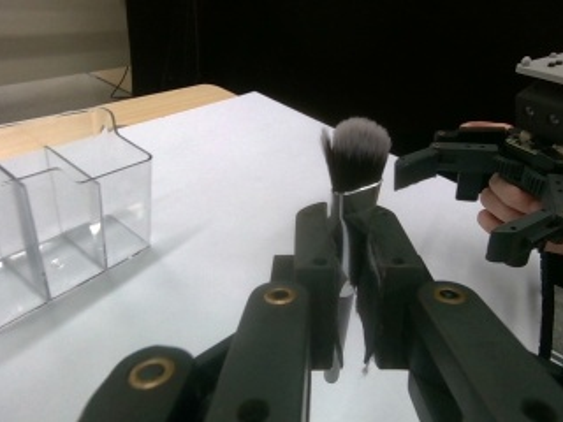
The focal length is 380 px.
(1) Find the depth of the spot at pixel x=87, y=99.
Solution: I'd say 1835mm.
(2) Which one is closer to the lens, the spot at pixel x=41, y=167 or the spot at pixel x=153, y=132, in this image?
Solution: Should be the spot at pixel x=41, y=167.
(3) From this vantage point, how far off is the spot at pixel x=447, y=76?
Solution: Roughly 916mm.
(4) Figure out whether the spot at pixel x=129, y=255 or the spot at pixel x=194, y=71 is nearer the camera.
Solution: The spot at pixel x=129, y=255 is closest.
(5) Along the viewing direction, how far away is the spot at pixel x=80, y=271?
Solution: Its depth is about 271mm.
